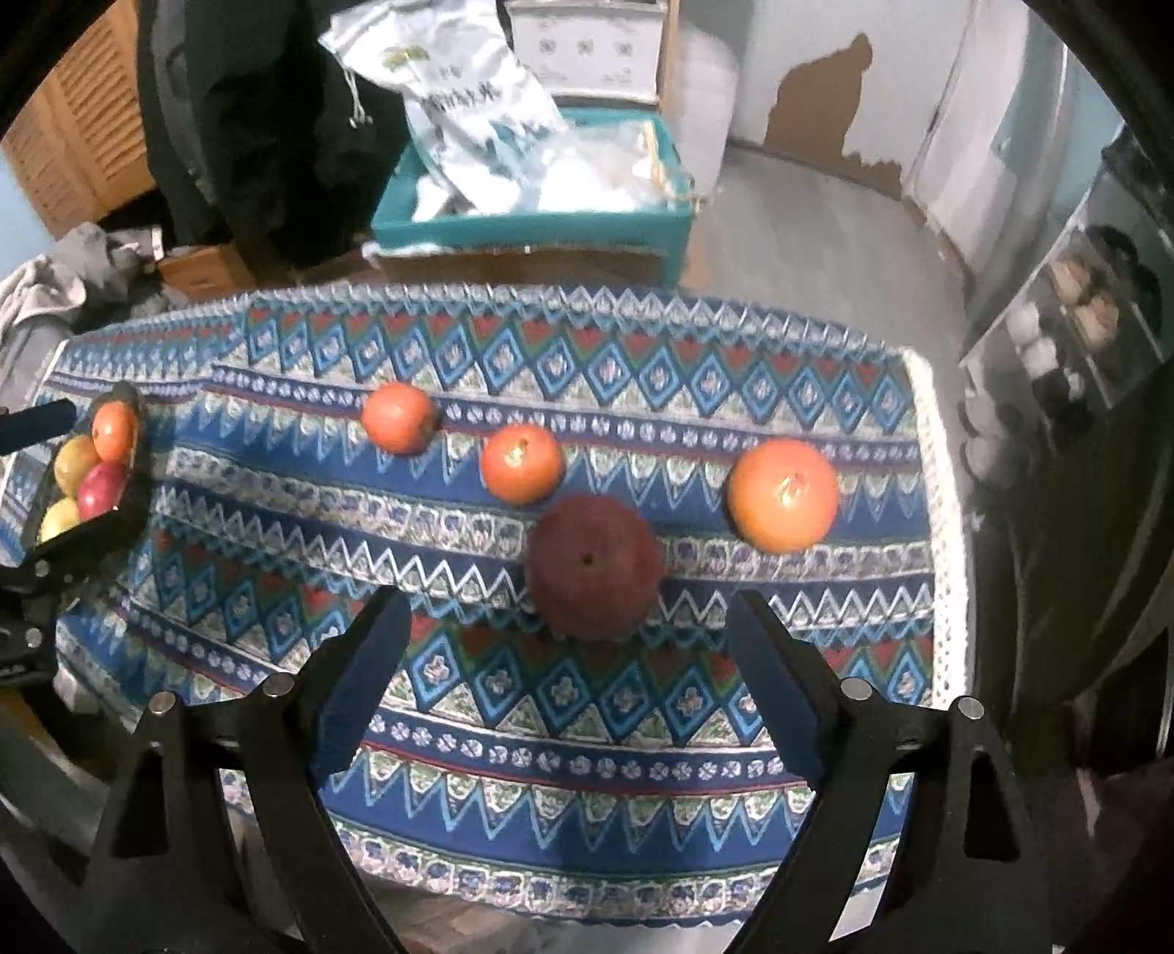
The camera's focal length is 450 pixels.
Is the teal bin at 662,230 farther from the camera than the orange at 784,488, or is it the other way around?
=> Farther: the teal bin
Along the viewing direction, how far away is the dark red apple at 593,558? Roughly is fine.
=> 20 cm, roughly.
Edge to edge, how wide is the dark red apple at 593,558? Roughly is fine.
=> My estimate is 7 cm.
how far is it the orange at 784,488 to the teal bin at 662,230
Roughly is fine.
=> Roughly 33 cm in a straight line.
